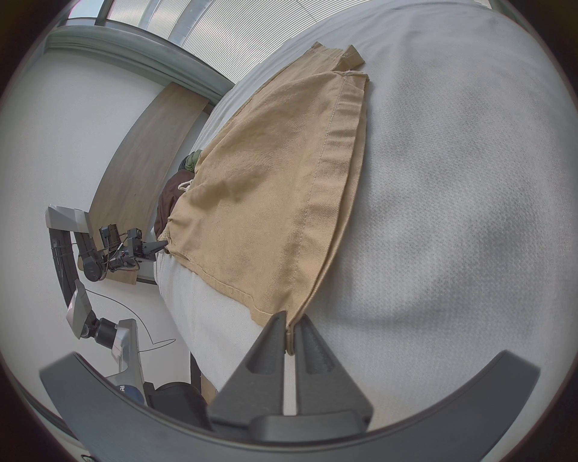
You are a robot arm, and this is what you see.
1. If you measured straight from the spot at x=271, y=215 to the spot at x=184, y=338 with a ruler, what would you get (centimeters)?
30.7
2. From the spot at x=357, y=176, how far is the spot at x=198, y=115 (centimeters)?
147.4
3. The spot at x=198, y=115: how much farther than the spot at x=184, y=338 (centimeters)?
73.5
